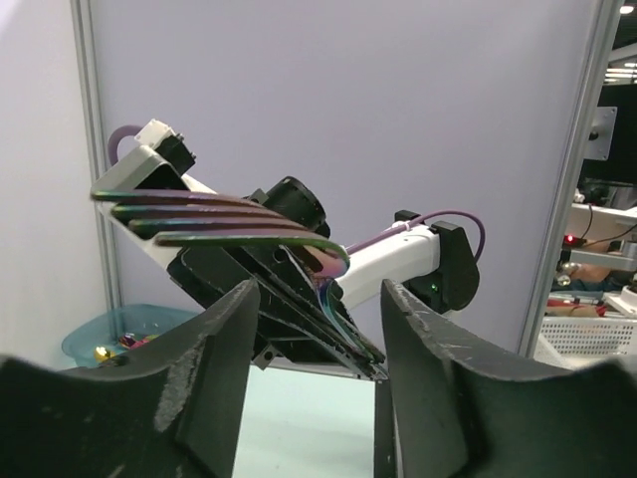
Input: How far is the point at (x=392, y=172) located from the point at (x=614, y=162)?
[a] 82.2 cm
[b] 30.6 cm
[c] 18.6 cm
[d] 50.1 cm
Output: [d]
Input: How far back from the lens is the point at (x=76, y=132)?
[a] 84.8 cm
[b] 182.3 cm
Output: [a]
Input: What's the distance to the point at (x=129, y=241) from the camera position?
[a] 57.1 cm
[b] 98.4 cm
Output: [b]
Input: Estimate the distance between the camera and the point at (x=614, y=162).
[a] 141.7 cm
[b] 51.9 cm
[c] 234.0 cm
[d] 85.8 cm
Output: [d]
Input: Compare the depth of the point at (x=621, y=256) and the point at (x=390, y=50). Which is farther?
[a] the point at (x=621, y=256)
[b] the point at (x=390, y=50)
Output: [a]
